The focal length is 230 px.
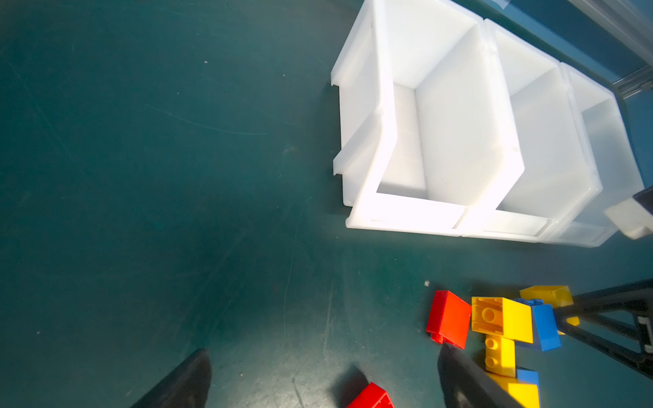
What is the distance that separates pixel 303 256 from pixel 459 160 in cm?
16.1

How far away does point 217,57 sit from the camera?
7.48 inches

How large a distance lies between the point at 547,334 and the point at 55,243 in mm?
391

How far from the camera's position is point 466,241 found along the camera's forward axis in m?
0.25

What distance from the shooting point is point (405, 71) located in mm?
243

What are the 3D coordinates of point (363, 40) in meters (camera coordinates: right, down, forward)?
(0.030, -0.125, 0.173)

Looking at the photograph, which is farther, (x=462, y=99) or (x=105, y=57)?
(x=462, y=99)

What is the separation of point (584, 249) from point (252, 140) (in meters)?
0.47

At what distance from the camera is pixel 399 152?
0.24 m

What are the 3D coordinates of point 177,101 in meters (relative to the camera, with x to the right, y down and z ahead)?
(-0.109, -0.081, 0.171)

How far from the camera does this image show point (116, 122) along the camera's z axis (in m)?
0.15

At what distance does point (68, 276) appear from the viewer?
13.0cm

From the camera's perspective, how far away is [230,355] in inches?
5.88

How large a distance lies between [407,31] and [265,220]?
19.8cm

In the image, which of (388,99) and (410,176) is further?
(410,176)

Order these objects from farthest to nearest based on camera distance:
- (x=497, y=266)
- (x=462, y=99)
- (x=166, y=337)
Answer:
(x=497, y=266)
(x=462, y=99)
(x=166, y=337)

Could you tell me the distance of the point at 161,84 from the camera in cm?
17.0

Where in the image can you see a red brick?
[371,397]
